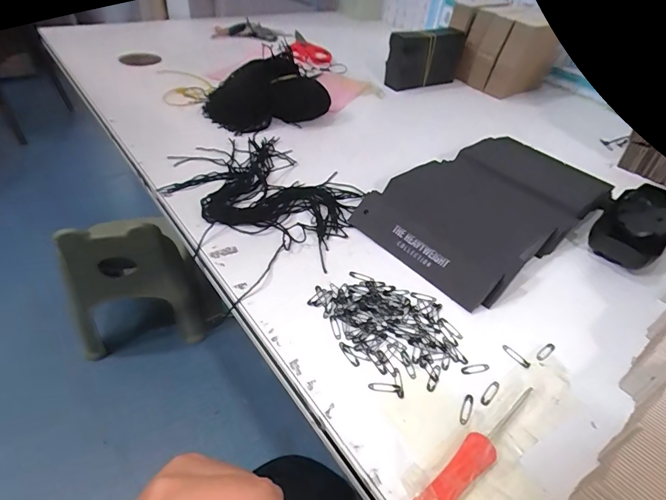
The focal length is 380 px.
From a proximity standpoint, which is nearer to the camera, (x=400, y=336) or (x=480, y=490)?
(x=480, y=490)

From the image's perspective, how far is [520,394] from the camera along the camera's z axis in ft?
0.750

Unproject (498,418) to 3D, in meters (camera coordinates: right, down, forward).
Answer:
(0.094, 0.096, 0.217)

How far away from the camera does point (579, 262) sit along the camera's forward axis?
0.326 meters

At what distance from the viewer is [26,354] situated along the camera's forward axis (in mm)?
969

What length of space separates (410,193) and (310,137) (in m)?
0.154

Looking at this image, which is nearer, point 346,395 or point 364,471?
point 364,471

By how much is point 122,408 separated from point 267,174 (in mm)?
990

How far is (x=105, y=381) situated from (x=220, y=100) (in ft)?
3.024

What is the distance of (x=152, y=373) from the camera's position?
41.52 inches

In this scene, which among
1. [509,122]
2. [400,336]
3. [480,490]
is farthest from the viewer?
[509,122]

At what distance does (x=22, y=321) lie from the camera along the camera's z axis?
3.121ft

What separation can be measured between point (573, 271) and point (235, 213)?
0.939 feet

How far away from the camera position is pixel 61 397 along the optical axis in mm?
1004

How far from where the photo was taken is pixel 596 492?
169 millimetres

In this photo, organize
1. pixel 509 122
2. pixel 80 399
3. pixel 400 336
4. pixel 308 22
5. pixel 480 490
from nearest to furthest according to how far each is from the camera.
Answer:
pixel 480 490, pixel 400 336, pixel 509 122, pixel 308 22, pixel 80 399

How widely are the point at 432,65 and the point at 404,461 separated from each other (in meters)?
0.554

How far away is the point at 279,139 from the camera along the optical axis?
0.418 metres

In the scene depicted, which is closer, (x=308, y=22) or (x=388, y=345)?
(x=388, y=345)

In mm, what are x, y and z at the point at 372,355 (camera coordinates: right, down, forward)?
(25, 66, 239)

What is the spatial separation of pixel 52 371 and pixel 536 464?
116.5 cm

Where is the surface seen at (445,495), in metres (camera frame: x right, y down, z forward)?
(0.054, 0.117, 0.182)

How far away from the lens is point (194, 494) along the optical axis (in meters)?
0.167
